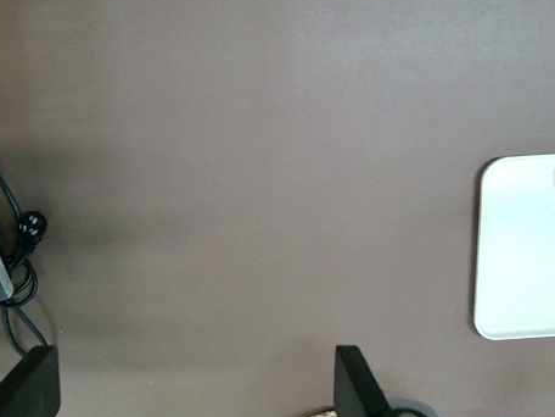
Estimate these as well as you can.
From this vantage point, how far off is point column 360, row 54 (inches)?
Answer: around 22.1 inches
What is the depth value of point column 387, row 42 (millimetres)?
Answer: around 559 millimetres
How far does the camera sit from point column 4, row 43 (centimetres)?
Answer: around 52.3 centimetres
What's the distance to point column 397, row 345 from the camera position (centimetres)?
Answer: around 67.8 centimetres
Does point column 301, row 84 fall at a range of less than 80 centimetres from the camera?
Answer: yes
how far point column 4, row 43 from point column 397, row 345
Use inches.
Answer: around 25.1 inches
